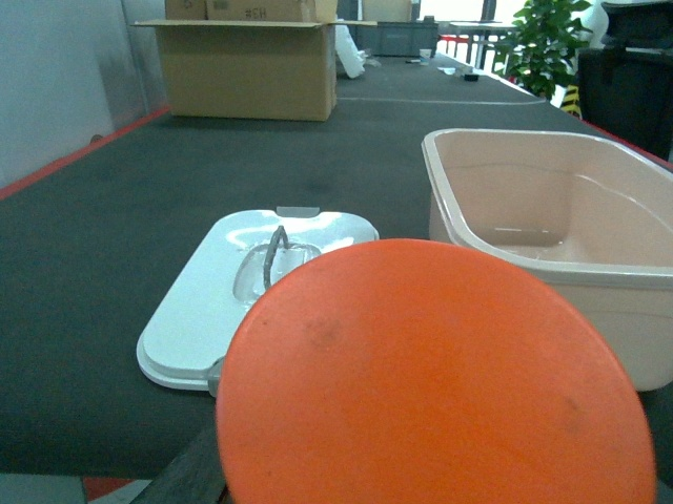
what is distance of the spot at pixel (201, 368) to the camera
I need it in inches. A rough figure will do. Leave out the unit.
15

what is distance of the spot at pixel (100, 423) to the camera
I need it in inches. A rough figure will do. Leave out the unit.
14

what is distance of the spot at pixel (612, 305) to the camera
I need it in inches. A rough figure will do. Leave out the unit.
11

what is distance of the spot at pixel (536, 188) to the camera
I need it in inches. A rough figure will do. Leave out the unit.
22

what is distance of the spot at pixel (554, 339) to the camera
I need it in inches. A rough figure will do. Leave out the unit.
3

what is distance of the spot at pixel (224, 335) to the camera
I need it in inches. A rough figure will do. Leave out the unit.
16

